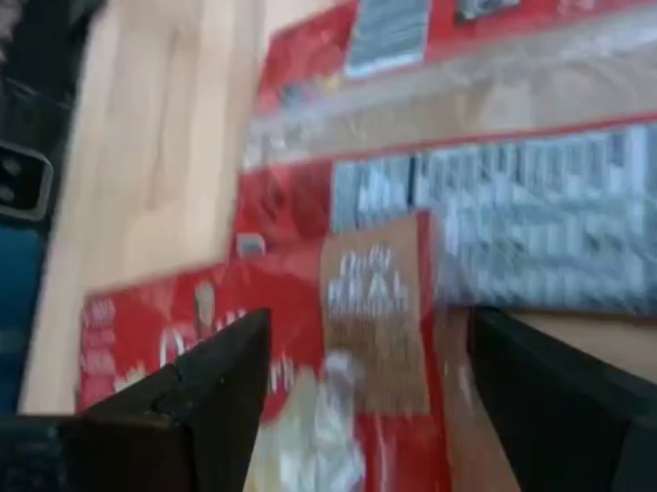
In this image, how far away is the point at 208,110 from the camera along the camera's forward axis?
0.668 feet

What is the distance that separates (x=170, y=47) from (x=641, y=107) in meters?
0.229

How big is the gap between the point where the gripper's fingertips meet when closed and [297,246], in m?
0.034

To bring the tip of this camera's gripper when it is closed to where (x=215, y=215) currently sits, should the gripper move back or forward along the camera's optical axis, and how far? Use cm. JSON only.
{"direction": "forward", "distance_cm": 7.3}

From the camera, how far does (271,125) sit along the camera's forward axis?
15.6 cm

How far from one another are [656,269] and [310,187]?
0.089 metres

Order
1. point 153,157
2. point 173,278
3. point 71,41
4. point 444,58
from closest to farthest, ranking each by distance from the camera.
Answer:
1. point 444,58
2. point 173,278
3. point 153,157
4. point 71,41

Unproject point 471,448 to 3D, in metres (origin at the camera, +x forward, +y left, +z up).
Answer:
(0.096, -0.031, -0.045)

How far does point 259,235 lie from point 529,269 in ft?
0.273

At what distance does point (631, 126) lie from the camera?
8.8 cm

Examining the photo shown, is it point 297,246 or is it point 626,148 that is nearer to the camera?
point 626,148

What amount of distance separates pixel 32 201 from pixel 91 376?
0.495 feet

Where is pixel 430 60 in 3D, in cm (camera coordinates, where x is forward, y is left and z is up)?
(12.1, -2.8, 5.1)

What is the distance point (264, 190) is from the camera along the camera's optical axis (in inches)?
5.85

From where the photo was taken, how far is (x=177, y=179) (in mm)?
206

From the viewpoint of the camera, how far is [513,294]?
0.313 feet

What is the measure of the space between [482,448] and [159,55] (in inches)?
9.83

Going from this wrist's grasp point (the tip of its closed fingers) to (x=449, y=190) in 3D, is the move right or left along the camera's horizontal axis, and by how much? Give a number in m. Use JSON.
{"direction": "right", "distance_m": 0.020}

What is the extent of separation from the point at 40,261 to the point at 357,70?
0.254 m

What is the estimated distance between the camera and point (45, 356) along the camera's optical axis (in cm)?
24.7

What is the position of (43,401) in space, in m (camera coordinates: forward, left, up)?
(0.237, 0.156, -0.085)

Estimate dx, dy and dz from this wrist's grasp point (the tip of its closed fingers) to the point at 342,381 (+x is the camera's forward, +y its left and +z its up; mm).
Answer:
(2, 6, -15)

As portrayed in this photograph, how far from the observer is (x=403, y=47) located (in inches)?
5.05

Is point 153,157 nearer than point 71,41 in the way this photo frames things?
Yes

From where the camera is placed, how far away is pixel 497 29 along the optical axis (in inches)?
4.38

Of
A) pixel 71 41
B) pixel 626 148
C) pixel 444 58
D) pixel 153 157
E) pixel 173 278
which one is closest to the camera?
pixel 626 148

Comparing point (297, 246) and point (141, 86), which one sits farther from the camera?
point (141, 86)
